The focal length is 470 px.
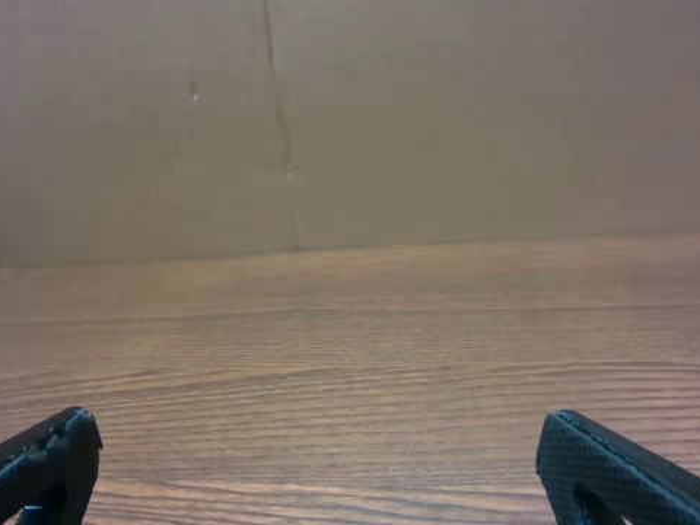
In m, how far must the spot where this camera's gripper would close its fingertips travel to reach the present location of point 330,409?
0.284

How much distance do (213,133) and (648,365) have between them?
51.1cm

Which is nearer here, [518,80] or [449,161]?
[518,80]

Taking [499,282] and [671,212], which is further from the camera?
[671,212]

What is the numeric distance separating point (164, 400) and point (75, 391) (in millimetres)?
92

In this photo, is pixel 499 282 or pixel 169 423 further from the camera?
pixel 499 282

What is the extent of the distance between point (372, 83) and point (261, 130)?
145mm

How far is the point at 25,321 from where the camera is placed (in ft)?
1.741

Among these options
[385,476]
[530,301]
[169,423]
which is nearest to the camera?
[385,476]

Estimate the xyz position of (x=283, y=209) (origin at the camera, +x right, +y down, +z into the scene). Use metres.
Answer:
(-0.089, -0.071, 0.623)

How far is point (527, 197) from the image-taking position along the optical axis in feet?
1.959

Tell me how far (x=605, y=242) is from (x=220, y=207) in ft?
1.593

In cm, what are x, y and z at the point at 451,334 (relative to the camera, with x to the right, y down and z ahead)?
(9.3, 6.7, 44.5)

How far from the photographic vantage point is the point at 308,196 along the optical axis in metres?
0.613

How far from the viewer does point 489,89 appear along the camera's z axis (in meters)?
0.547

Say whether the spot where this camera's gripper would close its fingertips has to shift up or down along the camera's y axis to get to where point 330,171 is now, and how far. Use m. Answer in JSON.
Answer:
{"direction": "up", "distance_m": 0.150}

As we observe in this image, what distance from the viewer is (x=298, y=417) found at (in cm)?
36.2

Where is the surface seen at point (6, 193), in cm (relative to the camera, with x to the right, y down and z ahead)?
(-47.9, -9.7, 62.3)

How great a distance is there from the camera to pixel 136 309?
0.535 metres

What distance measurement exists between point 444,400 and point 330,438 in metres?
0.092

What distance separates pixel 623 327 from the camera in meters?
0.434

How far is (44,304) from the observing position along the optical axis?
1.868 feet

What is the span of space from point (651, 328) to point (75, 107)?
673mm

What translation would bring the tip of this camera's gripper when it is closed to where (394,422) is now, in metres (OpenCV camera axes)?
(0.039, 0.083, 0.256)

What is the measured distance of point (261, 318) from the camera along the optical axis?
0.496m

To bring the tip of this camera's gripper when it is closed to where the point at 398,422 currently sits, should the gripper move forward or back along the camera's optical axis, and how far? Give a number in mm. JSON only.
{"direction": "forward", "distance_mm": 256}

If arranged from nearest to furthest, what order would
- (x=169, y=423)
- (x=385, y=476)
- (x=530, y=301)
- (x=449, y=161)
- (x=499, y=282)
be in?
(x=385, y=476) < (x=169, y=423) < (x=530, y=301) < (x=499, y=282) < (x=449, y=161)
